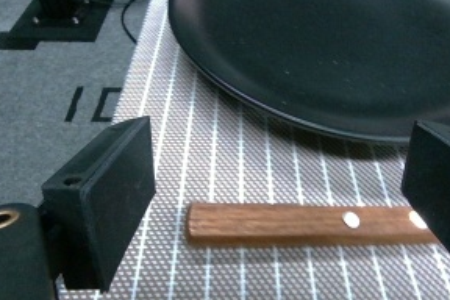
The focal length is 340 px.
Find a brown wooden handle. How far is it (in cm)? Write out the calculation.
Position in the image: (249, 225)
Opposite edges: (311, 244), (312, 206)
Apparent size = sqrt((312 - 311)^2 + (244 - 206)^2) = 38 px
Actual size: about 1.4 cm
Distance = focal length * actual size / apparent size = 340 * 1.4 / 38 = 12.5 cm
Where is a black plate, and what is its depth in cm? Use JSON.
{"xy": [344, 30], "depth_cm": 21.8}
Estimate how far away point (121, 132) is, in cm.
8.6
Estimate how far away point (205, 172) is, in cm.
15.1
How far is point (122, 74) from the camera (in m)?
1.111
